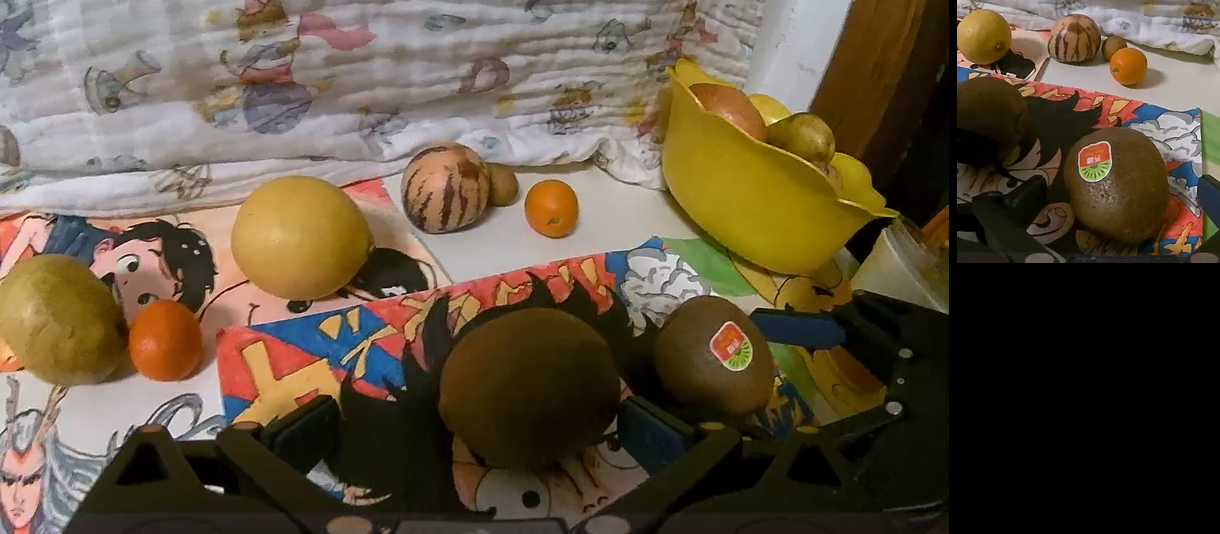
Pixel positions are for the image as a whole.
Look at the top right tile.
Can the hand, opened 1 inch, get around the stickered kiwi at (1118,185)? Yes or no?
No.
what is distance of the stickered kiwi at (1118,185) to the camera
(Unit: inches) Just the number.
5.1
